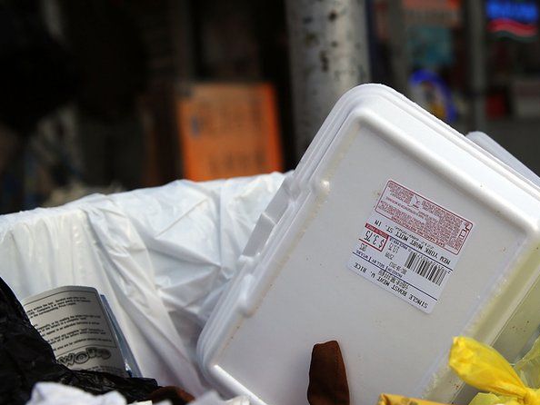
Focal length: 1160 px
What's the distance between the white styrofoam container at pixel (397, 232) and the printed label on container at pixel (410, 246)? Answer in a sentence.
My estimate is 1.2 cm.
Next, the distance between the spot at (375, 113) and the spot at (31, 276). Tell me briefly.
Looks like 29.7 cm.
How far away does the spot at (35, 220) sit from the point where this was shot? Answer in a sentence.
The depth is 85.2 cm.
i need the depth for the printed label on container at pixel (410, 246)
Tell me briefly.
73.0 cm from the camera.
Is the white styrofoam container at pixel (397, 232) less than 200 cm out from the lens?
Yes
